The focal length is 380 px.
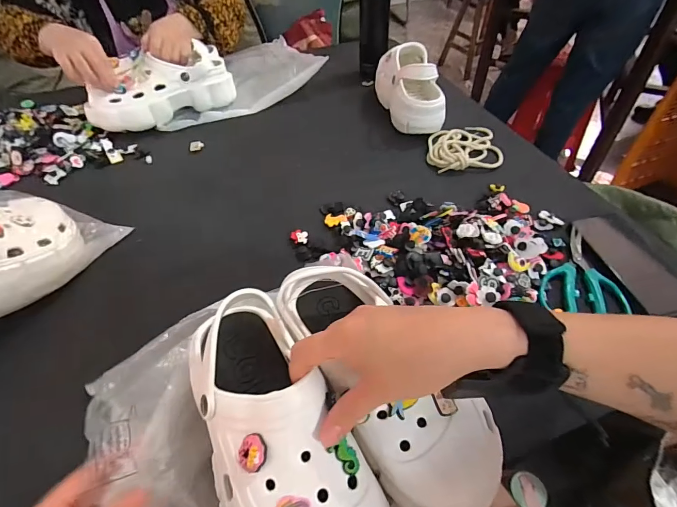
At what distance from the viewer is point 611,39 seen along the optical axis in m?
1.271

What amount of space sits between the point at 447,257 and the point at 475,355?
0.853 ft

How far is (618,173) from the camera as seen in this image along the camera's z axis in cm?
170.0

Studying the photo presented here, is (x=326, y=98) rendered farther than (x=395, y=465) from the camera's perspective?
Yes

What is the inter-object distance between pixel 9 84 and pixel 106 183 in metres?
2.238

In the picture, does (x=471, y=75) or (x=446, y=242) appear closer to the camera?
(x=446, y=242)

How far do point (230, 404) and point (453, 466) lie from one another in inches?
6.75

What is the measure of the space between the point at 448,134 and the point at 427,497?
0.578m

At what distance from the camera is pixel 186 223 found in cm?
57.8

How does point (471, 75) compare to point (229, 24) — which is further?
point (471, 75)

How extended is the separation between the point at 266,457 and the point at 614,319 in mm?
251

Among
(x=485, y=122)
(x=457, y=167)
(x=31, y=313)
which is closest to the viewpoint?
(x=31, y=313)

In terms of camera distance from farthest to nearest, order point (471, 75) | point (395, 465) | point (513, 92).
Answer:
point (471, 75), point (513, 92), point (395, 465)

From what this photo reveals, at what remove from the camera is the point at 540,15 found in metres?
1.416

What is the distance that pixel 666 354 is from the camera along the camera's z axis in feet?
0.735

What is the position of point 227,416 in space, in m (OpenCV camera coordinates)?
(-0.083, 0.123, 0.286)

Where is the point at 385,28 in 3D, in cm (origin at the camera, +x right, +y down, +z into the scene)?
(10.0, -47.9, 79.3)

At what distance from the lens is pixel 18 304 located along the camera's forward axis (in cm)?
43.3

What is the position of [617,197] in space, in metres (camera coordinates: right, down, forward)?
(0.633, -0.126, 0.829)

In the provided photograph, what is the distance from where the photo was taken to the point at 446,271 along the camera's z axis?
0.448 m

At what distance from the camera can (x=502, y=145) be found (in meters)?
0.724

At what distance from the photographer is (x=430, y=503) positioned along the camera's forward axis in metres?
0.262

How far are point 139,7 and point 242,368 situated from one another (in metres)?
1.047
